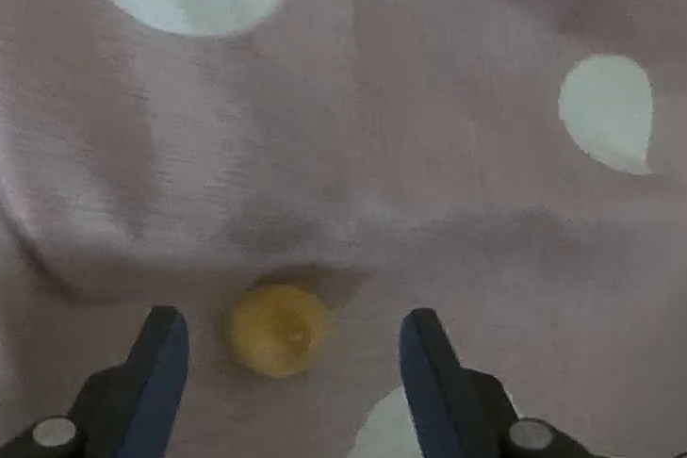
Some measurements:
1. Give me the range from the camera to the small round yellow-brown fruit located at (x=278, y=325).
14.6 cm
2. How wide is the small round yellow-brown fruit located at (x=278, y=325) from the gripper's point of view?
2.5 cm
